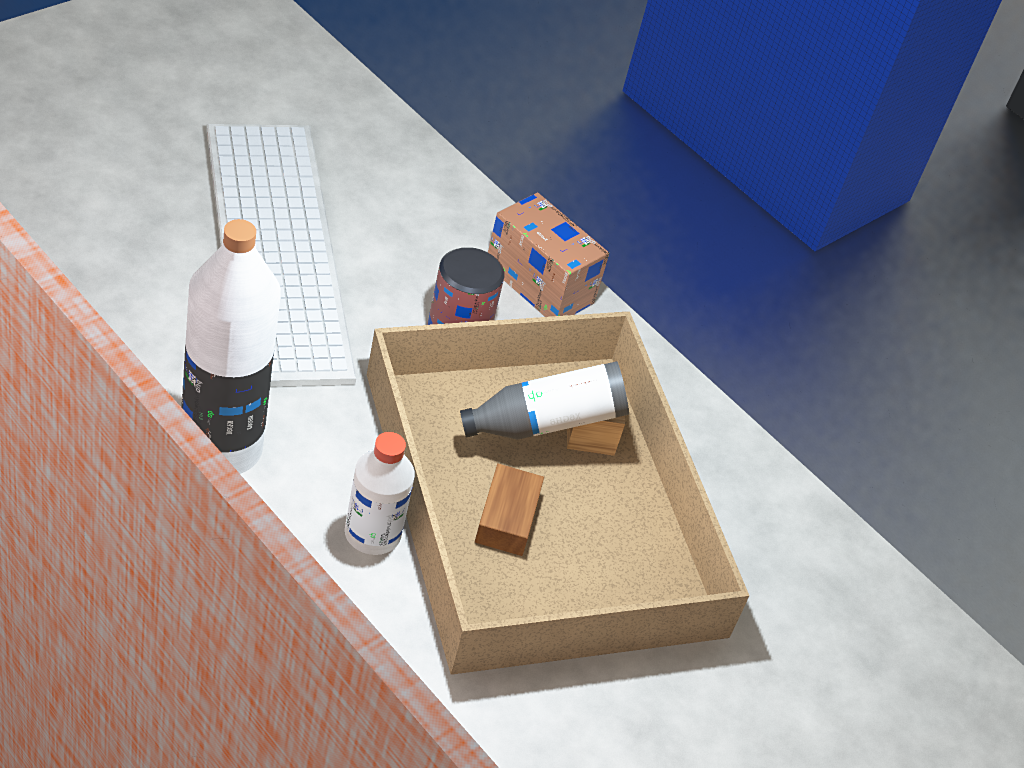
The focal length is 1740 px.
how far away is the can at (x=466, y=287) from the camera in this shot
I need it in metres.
The depth is 1.92 m.
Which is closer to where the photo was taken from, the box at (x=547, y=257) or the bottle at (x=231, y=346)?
The bottle is the nearer one.
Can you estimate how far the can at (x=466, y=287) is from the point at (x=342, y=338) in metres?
~0.16 m
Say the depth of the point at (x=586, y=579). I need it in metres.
1.81 m.
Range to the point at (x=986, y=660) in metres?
The depth is 1.84 m.
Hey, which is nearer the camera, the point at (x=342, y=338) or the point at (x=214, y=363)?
The point at (x=214, y=363).
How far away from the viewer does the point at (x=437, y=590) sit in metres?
About 1.73 m.
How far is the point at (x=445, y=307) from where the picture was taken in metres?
1.95 m or so.
